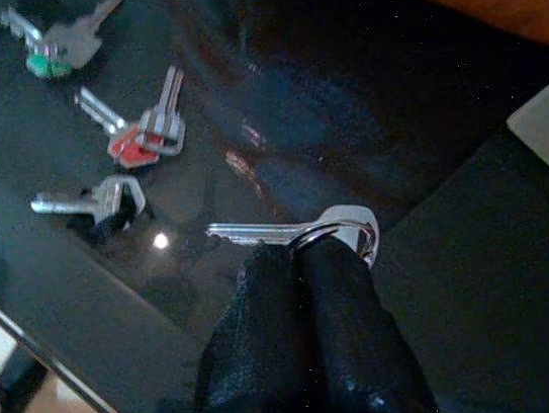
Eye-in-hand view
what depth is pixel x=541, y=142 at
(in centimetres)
roughly 17.3 cm
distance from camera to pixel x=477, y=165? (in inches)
roughly 7.0 in
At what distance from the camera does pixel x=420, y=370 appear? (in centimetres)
roughly 6.3 cm
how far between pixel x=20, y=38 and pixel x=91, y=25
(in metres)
roughly 0.032 m
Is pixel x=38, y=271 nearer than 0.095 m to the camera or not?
no
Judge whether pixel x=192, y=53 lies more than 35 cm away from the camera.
no
